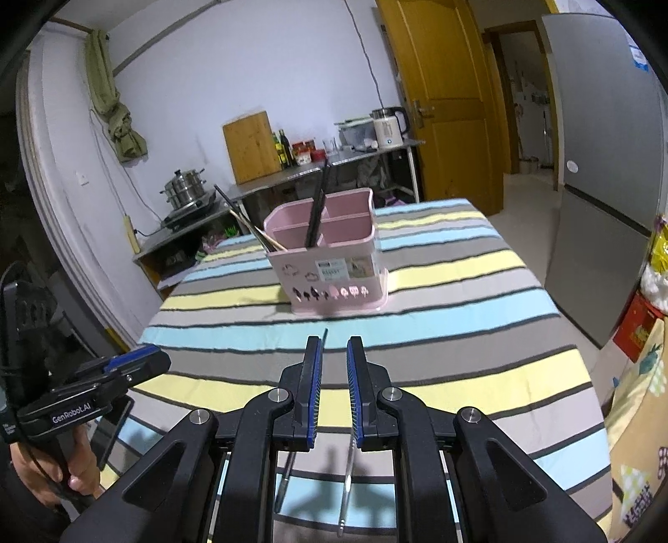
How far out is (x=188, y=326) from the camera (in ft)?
1.409

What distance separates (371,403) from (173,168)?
6.314 ft

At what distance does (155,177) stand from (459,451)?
201.4 cm

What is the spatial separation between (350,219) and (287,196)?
141.9 cm

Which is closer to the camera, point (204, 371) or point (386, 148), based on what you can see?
point (204, 371)

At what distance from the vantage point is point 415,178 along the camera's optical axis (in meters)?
1.430

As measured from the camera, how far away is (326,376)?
282 mm

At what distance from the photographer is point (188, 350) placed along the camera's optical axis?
376 mm

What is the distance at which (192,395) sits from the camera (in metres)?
0.299

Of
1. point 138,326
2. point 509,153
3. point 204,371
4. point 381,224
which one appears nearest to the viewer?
point 204,371

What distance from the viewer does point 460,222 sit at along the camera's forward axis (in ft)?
1.543

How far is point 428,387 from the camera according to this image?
0.765 ft

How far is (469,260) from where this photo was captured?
366mm

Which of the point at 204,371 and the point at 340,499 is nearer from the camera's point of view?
the point at 340,499

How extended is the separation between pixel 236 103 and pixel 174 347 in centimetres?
163.1

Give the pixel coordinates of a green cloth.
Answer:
(113, 100)

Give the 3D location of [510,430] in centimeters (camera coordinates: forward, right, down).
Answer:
(16.4, 16.4, 13.8)

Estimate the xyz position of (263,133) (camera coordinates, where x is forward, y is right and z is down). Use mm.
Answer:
(1420, -444, -945)
